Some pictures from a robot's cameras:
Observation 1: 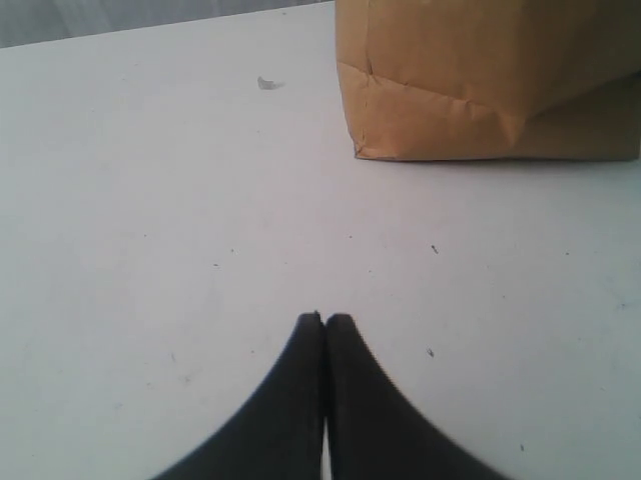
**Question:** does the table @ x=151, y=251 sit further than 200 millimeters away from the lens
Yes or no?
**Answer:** Yes

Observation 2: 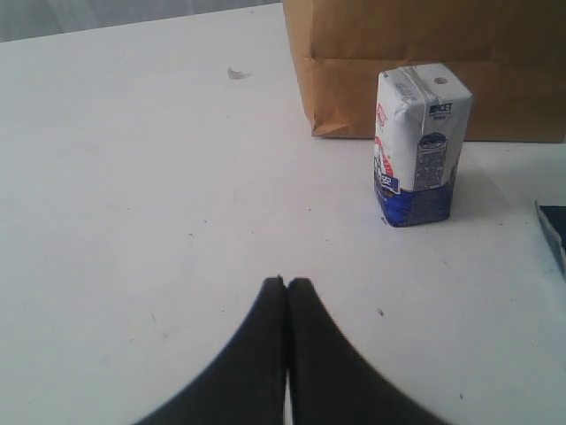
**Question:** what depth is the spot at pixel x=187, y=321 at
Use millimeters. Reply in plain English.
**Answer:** Around 238 millimeters.

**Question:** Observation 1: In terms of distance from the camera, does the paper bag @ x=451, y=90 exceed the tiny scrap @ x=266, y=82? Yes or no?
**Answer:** No

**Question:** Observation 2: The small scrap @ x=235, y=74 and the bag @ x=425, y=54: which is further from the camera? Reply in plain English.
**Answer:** The farther one is the small scrap.

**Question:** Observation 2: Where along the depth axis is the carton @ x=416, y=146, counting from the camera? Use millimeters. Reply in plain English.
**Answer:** Its depth is about 230 millimeters.

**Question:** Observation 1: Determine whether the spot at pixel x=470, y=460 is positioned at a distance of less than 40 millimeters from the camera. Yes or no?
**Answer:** No

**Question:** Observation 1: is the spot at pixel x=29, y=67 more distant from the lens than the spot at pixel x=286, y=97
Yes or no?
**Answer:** Yes

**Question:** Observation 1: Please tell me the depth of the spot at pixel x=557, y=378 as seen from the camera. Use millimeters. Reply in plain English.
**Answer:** 216 millimeters or so.

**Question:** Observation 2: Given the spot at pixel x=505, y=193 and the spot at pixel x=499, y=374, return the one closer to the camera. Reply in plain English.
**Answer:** The nearer one is the spot at pixel x=499, y=374.

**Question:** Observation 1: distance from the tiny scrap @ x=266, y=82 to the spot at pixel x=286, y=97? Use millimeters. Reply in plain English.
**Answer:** About 42 millimeters, straight-line.

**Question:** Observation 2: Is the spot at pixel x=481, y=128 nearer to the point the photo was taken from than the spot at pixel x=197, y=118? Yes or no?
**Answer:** Yes

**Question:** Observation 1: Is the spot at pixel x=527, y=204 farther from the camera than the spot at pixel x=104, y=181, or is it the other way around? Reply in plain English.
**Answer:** The spot at pixel x=104, y=181 lies farther out.

